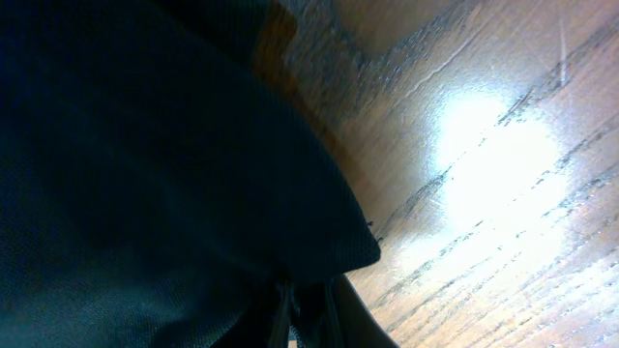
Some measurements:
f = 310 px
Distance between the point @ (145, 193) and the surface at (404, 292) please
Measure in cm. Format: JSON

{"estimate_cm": 8.1}

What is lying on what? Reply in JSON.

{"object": "dark fabric", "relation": "on", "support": "wood-grain surface"}

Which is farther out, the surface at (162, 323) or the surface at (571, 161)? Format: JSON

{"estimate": "surface at (162, 323)"}

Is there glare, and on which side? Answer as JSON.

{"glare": true, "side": "right"}

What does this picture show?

A close-up of dark fabric lying on a shiny brown wood-grain surface with a bright reflection.

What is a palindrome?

A palindrome is a word or phrase that reads the same forwards and backwards.

